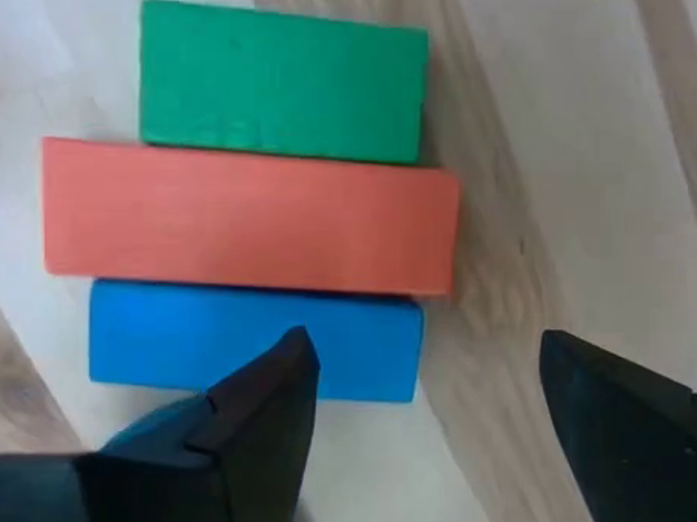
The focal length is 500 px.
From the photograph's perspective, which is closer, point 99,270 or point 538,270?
point 99,270

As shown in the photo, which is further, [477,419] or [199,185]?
[477,419]

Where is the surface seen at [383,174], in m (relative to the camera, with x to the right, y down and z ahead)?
(0.008, -0.019, 0.112)

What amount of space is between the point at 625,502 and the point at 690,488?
0.016 meters

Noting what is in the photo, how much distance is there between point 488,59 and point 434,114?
19 millimetres

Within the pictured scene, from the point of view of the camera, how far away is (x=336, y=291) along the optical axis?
11.8 cm

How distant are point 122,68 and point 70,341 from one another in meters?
0.067

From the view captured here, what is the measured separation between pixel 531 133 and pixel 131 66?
0.098 m

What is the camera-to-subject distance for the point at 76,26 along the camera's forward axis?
0.384 ft

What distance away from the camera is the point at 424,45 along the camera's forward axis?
108 mm

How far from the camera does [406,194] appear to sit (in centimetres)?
11.3

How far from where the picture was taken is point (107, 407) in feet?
0.430

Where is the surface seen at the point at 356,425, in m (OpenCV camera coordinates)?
(0.002, 0.045, 0.136)

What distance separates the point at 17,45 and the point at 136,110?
2.8 cm

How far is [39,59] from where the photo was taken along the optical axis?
11.8 cm

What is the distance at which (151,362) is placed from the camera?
4.55 inches

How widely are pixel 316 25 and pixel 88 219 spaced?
2.51 inches

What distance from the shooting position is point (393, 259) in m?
0.115

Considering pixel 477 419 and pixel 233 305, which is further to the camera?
pixel 477 419

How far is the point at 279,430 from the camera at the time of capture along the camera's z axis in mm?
79

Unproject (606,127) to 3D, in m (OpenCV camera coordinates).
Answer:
(0.068, -0.035, 0.127)
